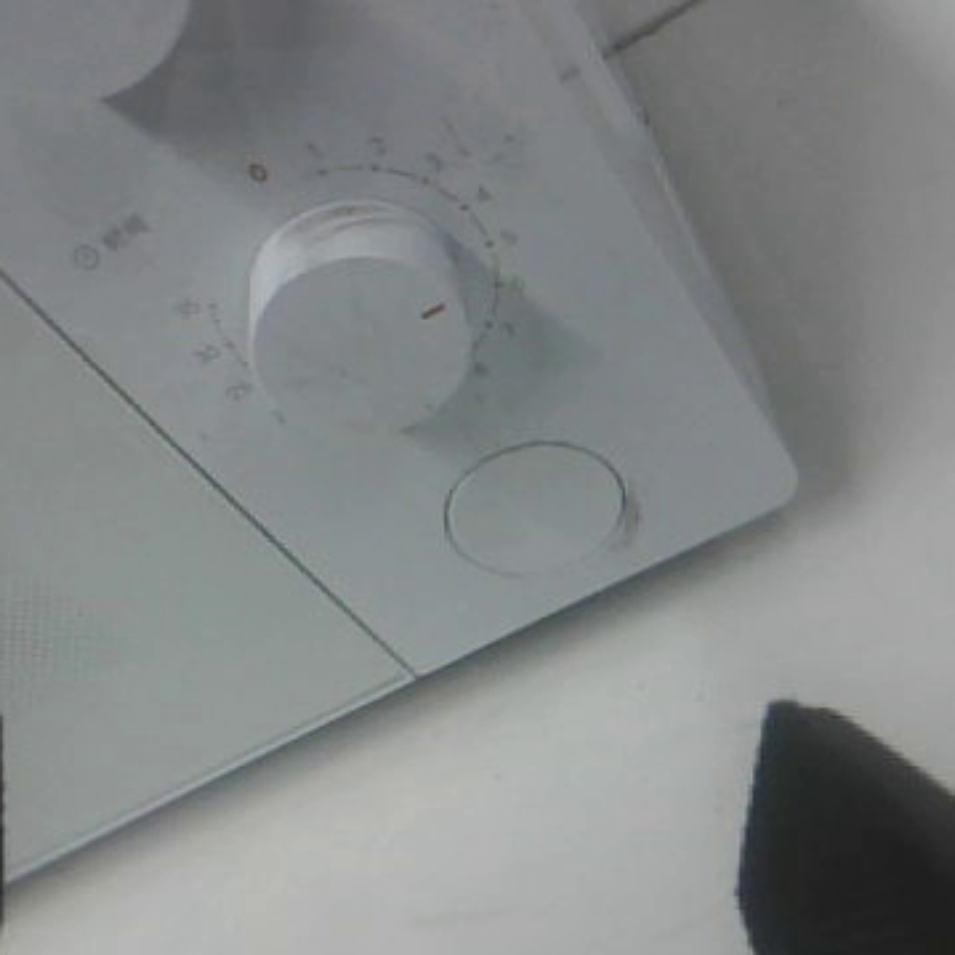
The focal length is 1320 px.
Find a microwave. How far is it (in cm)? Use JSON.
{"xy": [126, 312], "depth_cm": 22.9}
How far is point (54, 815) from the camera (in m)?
0.323
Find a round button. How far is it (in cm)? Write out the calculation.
Pixel: (536, 509)
Edges: (451, 528), (624, 485)
Span in the image = √((624 - 451)² + (528 - 485)²) = 178 px
Real span ≈ 3.5 cm
Depth = focal length × real span / span in the image = 1320 × 3.5 / 178 = 26.0 cm
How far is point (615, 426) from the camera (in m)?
0.250
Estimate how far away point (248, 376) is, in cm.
23.9
